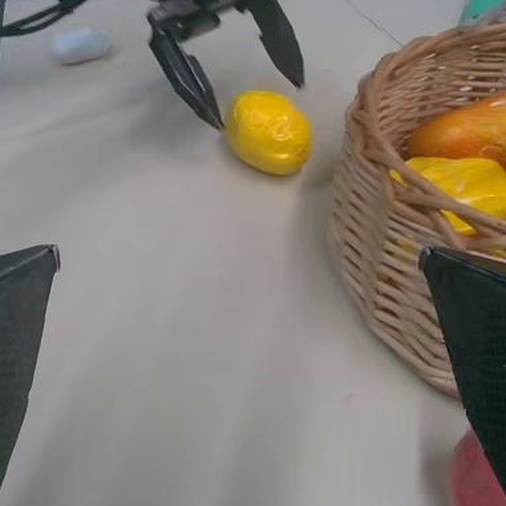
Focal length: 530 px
### Give three numbers, x, y, z, in inches: the position of the lemon relative to the camera, with axes x right, y forward, z up.
(1.7, 13.4, 2.2)

